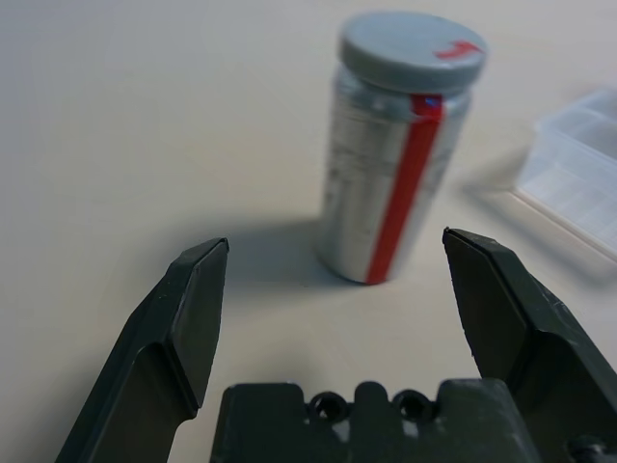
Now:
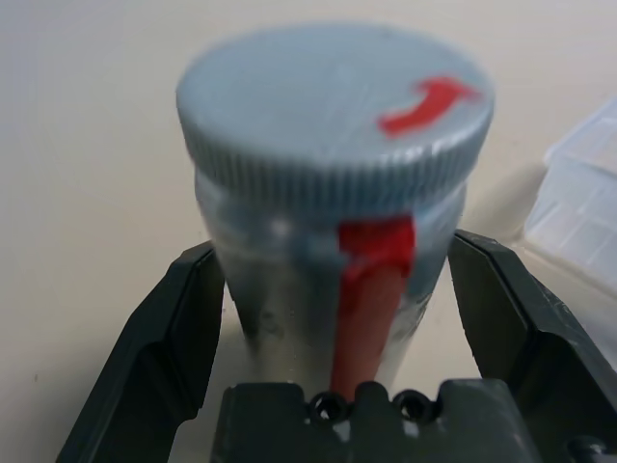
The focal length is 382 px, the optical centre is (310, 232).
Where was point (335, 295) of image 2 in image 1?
[397, 162]
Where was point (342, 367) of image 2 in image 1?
[390, 220]
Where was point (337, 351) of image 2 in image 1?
[390, 207]
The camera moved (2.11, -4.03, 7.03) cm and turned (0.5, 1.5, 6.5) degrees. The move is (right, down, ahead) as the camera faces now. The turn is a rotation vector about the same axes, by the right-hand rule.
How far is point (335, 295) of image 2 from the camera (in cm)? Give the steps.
Same point in image 1: (397, 162)
Lens distortion: small
Corrected for the turn = (397, 162) rotated by (-0.5, -1.5, -6.5) degrees = (378, 157)
Disparity in y = 157 − 295 = -138 px
Pixels from centre = 157 − 232 = -75 px
Depth = (focal length × move down − pixels from centre × move ahead) ÷ disparity = (382 × (-4.03) − (-75) × 7.03) ÷ (-138) = (-1539.46 − (-527.25)) ÷ (-138) = -1012.21 ÷ (-138) = 7.3 cm
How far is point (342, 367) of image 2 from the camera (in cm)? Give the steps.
Same point in image 1: (390, 220)
Lens distortion: small
Corrected for the turn = (390, 220) rotated by (-0.5, -1.5, -6.5) degrees = (378, 215)
Disparity in y = 215 − 367 = -152 px
Pixels from centre = 215 − 232 = -17 px
Depth = (focal length × move down − pixels from centre × move ahead) ÷ disparity = (382 × (-4.03) − (-17) × 7.03) ÷ (-152) = (-1539.46 − (-119.51)) ÷ (-152) = -1419.95 ÷ (-152) = 9.3 cm
